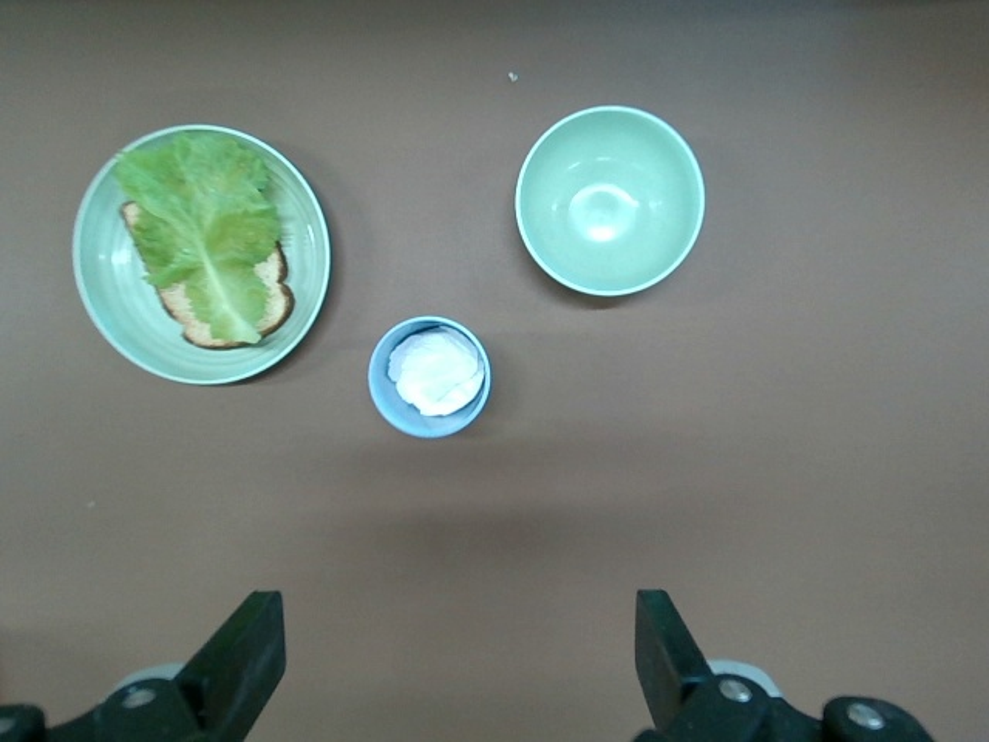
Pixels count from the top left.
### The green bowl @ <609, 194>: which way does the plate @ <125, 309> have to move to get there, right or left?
Right.

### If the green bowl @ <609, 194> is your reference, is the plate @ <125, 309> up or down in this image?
Down.

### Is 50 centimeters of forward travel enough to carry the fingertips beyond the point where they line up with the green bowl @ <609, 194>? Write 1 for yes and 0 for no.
1

